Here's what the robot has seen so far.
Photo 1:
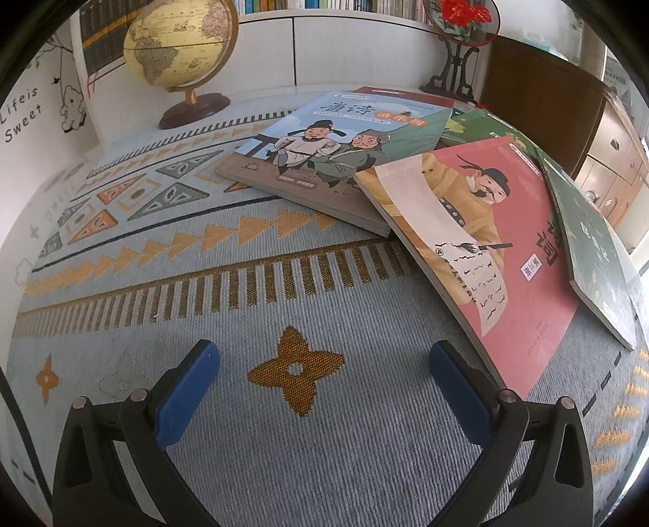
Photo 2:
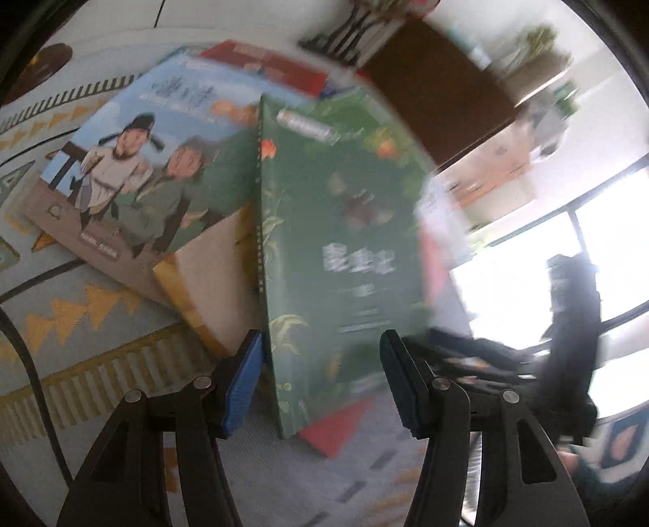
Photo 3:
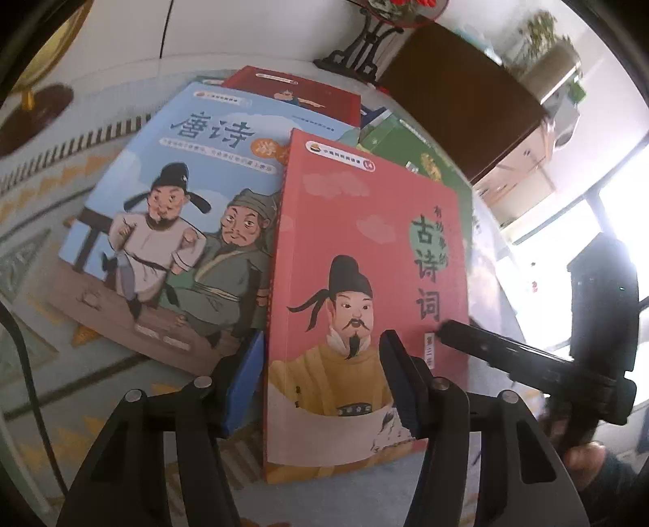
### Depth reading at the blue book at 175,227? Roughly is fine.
12 cm

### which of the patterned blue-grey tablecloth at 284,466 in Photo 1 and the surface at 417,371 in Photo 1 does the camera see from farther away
the surface at 417,371 in Photo 1

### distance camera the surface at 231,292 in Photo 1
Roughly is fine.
13 cm

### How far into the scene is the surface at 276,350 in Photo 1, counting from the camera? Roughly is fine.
11 cm

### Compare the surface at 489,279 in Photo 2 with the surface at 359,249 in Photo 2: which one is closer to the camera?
the surface at 359,249 in Photo 2

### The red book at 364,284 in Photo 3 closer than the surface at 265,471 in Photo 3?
no

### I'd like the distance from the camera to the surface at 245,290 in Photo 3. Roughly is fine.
12 cm

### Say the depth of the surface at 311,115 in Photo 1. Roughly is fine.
24 cm

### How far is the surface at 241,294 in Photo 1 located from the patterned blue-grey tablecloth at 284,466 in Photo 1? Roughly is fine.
9 cm

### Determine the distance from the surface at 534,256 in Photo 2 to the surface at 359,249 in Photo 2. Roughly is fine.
191 cm

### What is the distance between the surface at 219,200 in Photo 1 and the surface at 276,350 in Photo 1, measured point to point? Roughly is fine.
13 cm

